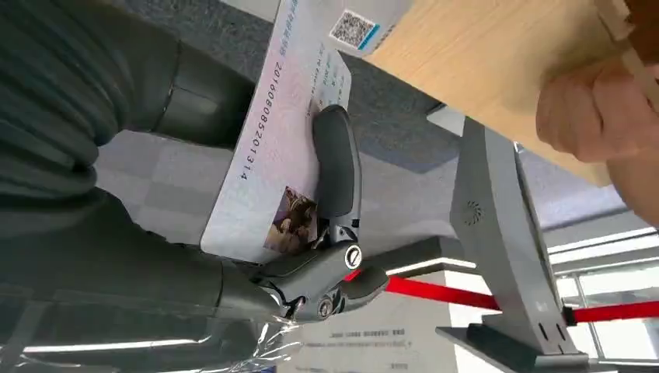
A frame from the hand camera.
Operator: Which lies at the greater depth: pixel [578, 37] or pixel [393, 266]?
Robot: It would be pixel [393, 266].
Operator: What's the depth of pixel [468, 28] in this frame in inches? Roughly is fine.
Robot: About 10 in.
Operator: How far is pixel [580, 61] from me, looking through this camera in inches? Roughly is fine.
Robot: It's roughly 11 in from the lens.
